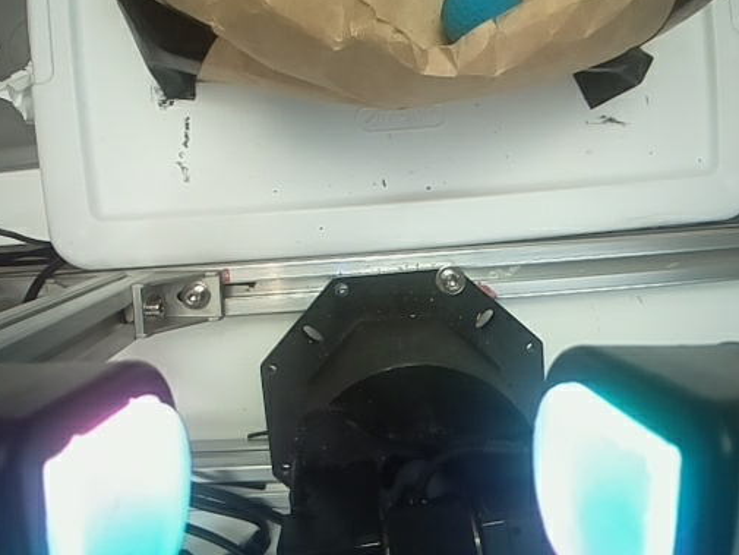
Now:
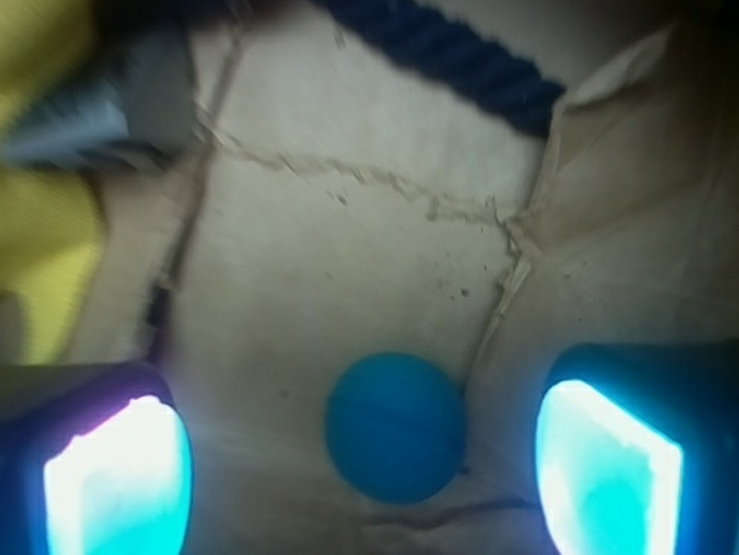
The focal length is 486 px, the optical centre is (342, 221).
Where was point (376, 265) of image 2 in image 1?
out of view
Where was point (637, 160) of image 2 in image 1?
out of view
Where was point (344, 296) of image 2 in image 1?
out of view
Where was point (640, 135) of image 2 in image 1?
out of view
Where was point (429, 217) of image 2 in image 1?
out of view
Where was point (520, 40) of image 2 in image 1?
out of view
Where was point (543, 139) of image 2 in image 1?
out of view
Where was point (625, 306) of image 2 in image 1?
out of view
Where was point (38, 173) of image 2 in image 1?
out of view
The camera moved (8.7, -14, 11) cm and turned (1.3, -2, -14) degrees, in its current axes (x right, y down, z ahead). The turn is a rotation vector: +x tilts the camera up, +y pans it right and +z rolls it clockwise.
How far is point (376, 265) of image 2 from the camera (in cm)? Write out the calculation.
In image 1: out of view, so can't triangulate
Depth by eye ≈ 15.3 cm
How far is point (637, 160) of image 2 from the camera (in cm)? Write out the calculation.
In image 1: out of view, so can't triangulate
Depth by eye ≈ 13.6 cm
